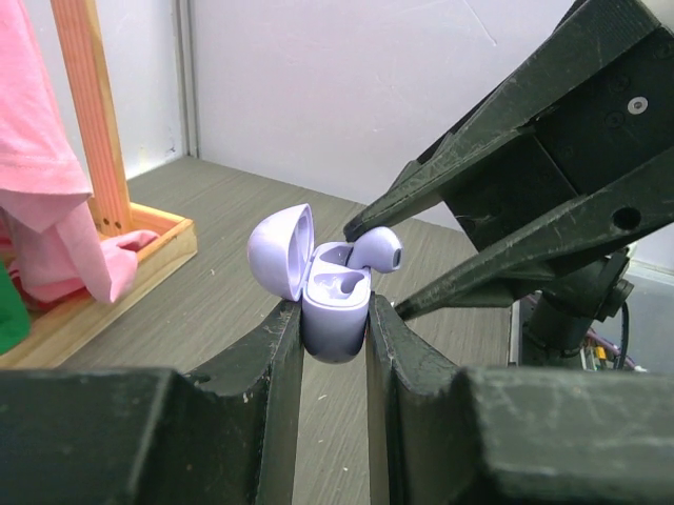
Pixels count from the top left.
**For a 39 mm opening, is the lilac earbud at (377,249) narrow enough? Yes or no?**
Yes.

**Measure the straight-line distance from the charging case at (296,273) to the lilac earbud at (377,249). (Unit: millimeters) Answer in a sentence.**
The charging case at (296,273) and the lilac earbud at (377,249) are 28 mm apart.

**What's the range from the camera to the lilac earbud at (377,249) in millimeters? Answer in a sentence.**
Measured from the camera, the lilac earbud at (377,249) is 135 mm away.

